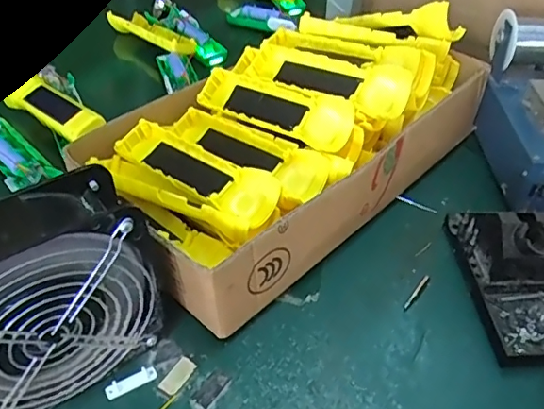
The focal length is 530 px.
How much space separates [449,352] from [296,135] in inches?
9.05

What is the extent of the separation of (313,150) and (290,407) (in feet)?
0.71

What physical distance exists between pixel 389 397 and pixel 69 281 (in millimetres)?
242

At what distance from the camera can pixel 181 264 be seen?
383 millimetres

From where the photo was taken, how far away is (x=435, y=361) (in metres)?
0.41

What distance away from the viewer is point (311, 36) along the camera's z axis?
0.59 metres

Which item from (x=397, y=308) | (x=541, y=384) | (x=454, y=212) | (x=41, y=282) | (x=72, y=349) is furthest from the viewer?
(x=454, y=212)

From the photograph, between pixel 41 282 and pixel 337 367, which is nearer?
pixel 41 282

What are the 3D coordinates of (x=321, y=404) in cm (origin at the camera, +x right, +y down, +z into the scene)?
(3.6, 14.7, 39.0)

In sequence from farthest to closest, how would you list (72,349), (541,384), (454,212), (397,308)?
1. (454,212)
2. (397,308)
3. (541,384)
4. (72,349)

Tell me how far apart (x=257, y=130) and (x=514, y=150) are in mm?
260

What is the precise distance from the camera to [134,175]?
1.586 ft

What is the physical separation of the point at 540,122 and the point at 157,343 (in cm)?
43.0

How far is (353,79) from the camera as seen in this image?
515 millimetres

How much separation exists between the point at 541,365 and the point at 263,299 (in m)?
0.22

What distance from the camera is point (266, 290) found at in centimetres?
43.0

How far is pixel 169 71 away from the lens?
2.358 feet

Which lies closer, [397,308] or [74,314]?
[74,314]

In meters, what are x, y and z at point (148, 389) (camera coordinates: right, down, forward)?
(-0.091, 0.137, 0.396)

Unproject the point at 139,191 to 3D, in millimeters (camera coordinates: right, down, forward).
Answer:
(-112, -11, 454)

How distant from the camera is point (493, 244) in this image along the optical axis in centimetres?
45.6

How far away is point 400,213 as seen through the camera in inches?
21.56
